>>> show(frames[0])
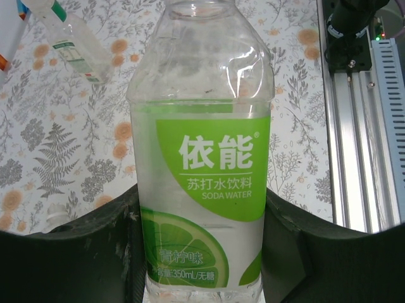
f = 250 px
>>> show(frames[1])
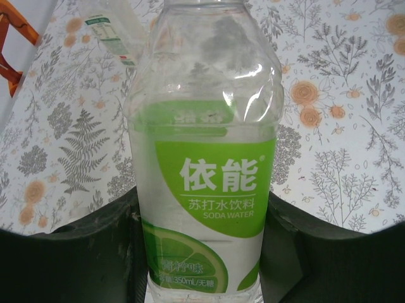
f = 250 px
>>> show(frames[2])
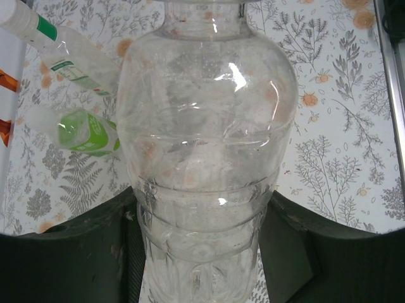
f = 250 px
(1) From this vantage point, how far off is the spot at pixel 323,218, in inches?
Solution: 3.3 inches
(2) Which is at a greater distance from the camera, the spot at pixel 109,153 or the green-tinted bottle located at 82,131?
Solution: the spot at pixel 109,153
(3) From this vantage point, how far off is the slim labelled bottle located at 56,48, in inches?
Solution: 13.7 inches
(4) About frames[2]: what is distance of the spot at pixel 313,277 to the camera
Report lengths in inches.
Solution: 2.5 inches
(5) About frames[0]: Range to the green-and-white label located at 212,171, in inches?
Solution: 3.5 inches
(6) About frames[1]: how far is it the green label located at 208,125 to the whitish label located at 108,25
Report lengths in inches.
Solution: 14.4 inches
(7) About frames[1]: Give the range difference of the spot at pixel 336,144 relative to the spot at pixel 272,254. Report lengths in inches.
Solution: 10.2 inches
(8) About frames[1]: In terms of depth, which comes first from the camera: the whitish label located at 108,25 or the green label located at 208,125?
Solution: the green label
